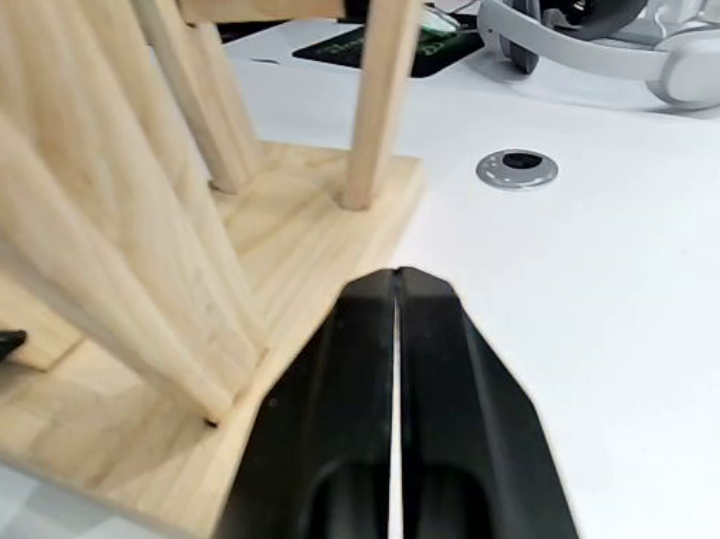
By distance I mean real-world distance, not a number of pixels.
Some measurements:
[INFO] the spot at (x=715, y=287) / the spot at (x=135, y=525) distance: 28.3 cm
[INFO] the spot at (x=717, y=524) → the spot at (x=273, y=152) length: 32.3 cm
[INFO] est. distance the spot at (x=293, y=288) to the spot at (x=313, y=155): 14.2 cm
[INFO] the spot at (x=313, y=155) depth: 32.7 cm
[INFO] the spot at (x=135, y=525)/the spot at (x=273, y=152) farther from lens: The spot at (x=273, y=152)
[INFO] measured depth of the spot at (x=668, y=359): 18.5 cm
